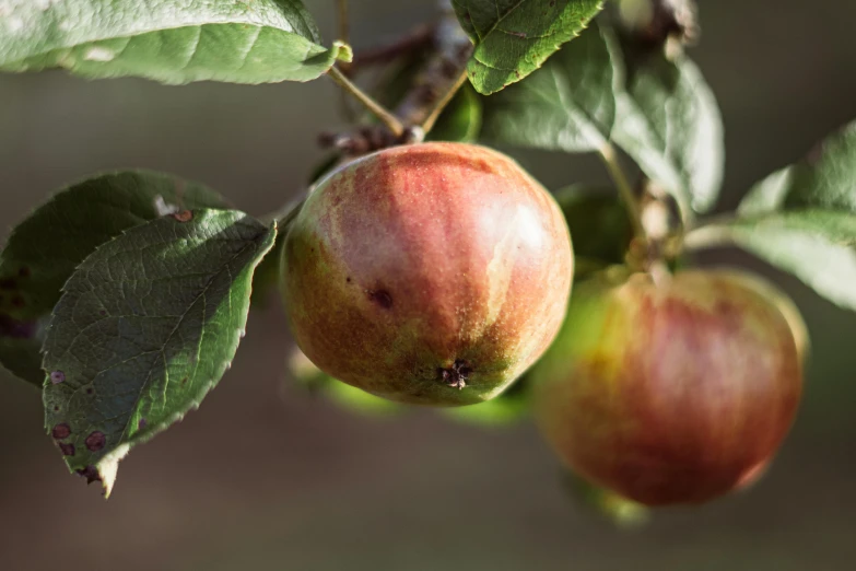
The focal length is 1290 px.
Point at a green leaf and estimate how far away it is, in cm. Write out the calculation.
Location: (147, 333)
Opposite edges: (63, 453), (232, 212)
Size in the image = sqrt((232 - 63)**2 + (453 - 212)**2) = 294 px
Real size ~ 6.5 cm
Distance = focal length * real size / size in the image = 1290 * 6.5 / 294 = 28.5 cm
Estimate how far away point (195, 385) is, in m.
0.28
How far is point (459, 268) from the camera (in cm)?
29.2
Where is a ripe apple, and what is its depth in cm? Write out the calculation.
Location: (426, 274)
Opposite edges: (282, 289), (573, 258)
Size in the image = sqrt((573 - 282)**2 + (289 - 258)**2) = 293 px
Real size ~ 6.7 cm
Distance = focal length * real size / size in the image = 1290 * 6.7 / 293 = 29.5 cm
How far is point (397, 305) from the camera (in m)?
0.29
